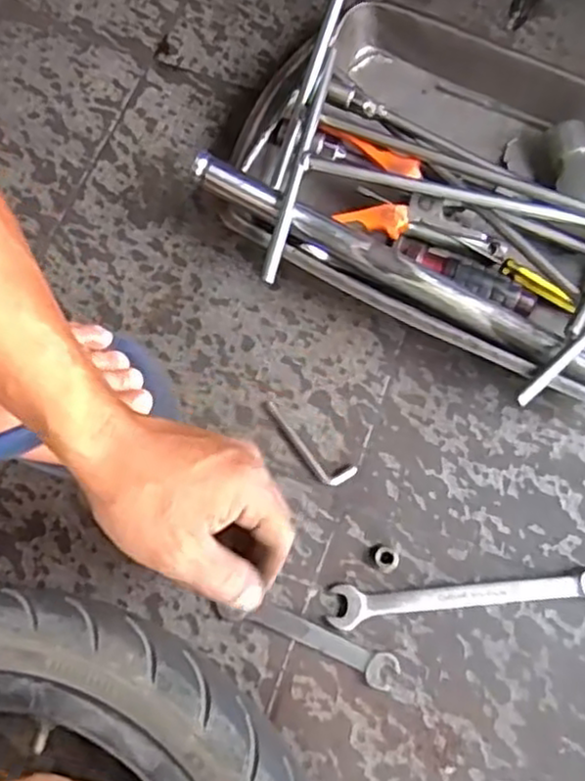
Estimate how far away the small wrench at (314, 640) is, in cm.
45.7
